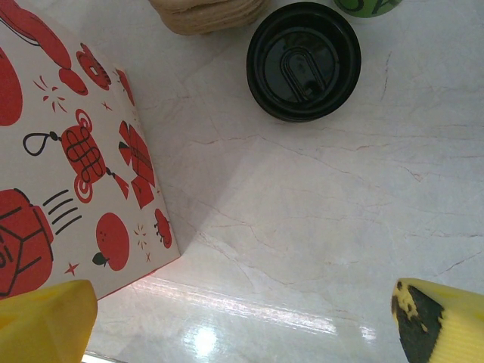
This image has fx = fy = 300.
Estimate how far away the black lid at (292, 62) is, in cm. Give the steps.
Real size ≈ 9.1 cm
Edge pixels: (246, 62), (360, 62)
Apparent size = 360 - 246 = 114 px
Distance = focal length × real size / apparent size = 300 × 9.1 / 114 = 23.9 cm
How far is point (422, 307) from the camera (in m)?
0.08
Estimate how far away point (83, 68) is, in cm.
22.6
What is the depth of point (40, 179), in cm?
14.4
